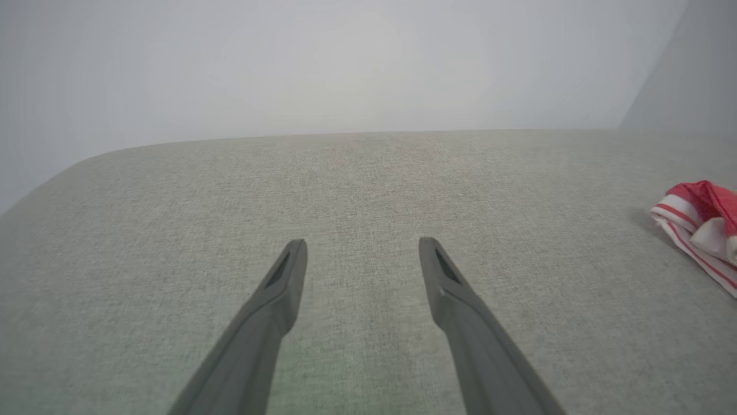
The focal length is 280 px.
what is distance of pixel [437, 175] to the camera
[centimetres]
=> Estimated at 27.0 centimetres.
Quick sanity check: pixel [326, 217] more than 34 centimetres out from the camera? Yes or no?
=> no
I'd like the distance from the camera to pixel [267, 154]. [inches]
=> That's 12.6 inches.
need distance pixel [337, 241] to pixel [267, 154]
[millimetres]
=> I'd say 169 millimetres.
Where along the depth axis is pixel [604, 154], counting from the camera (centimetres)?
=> That's 31.6 centimetres.
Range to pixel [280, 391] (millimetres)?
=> Maybe 130 millimetres.
